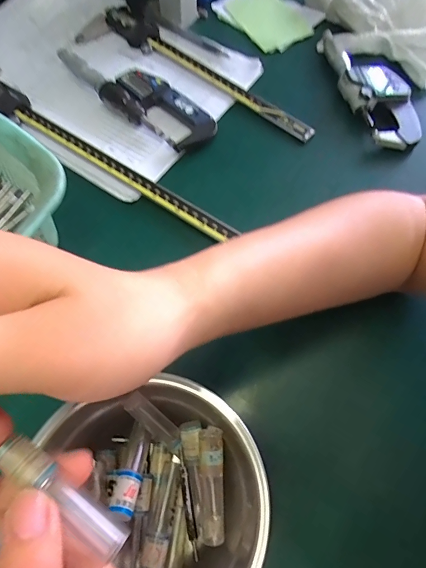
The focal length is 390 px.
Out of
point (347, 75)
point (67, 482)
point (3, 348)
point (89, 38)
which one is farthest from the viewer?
point (89, 38)

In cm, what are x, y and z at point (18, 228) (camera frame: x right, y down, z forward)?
(-11.9, -3.4, 24.0)

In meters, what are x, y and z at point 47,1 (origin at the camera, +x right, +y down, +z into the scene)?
(-0.183, -0.312, 0.432)

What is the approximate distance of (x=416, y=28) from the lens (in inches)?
15.90

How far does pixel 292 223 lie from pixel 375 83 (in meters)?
0.246

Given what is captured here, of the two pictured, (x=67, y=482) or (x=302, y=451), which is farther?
(x=302, y=451)

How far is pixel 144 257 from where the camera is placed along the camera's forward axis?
32.8 centimetres

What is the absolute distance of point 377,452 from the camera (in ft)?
1.098

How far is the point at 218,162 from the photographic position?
0.373 meters

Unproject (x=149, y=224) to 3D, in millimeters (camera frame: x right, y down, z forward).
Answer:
(-54, -51, 332)

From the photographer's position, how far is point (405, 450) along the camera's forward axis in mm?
325

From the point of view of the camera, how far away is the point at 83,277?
0.396ft

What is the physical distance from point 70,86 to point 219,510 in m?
0.394

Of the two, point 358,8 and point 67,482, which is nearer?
point 67,482

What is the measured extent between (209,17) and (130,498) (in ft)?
1.560

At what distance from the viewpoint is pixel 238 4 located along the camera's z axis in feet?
1.429

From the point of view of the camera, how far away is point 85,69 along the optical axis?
0.375 metres

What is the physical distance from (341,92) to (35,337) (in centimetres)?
38.2

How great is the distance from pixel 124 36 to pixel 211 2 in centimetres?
10.9

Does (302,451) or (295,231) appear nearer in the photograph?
(295,231)

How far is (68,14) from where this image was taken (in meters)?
0.426

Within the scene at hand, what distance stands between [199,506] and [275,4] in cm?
49.8

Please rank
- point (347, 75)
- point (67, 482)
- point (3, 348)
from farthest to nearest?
point (347, 75), point (67, 482), point (3, 348)
